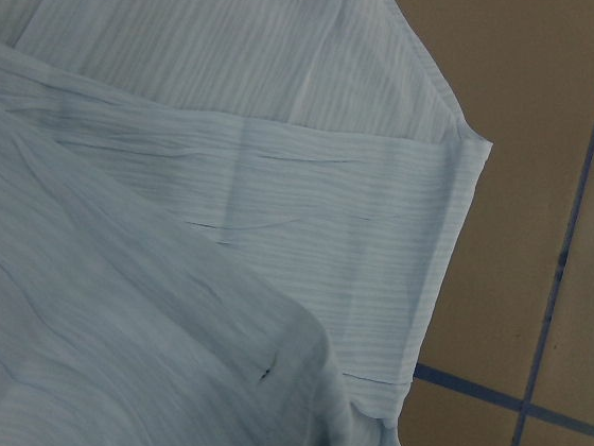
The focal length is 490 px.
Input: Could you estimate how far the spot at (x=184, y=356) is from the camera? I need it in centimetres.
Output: I'd say 23.1cm.
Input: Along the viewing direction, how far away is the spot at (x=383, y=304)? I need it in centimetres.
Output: About 31.5cm from the camera.
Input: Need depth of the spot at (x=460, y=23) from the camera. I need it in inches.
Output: Roughly 14.0in from the viewpoint.
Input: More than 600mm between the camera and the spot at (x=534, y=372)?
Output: No
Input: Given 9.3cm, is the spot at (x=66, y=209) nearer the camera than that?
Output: No
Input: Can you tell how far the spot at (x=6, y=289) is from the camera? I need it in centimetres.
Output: The camera is 20.7cm from the spot at (x=6, y=289).
